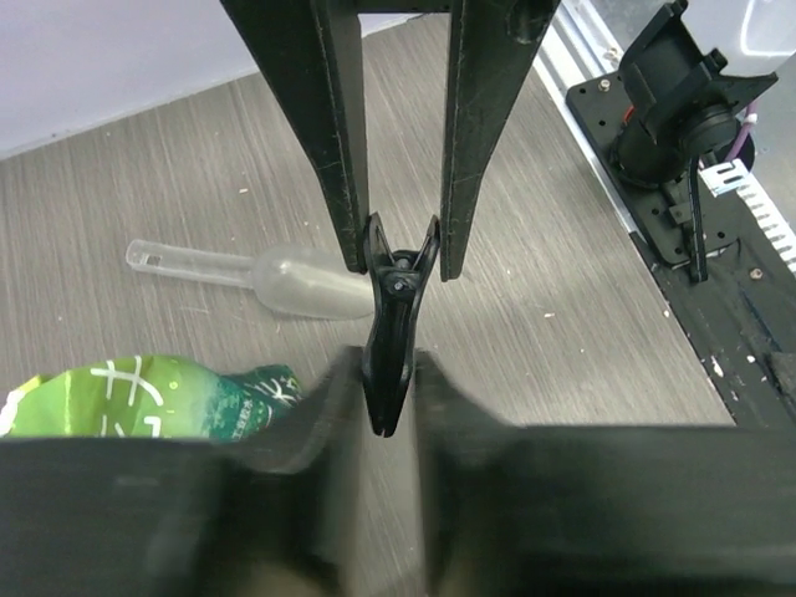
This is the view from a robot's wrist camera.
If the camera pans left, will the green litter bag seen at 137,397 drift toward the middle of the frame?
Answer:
Yes.
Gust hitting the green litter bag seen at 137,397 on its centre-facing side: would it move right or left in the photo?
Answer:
Left.
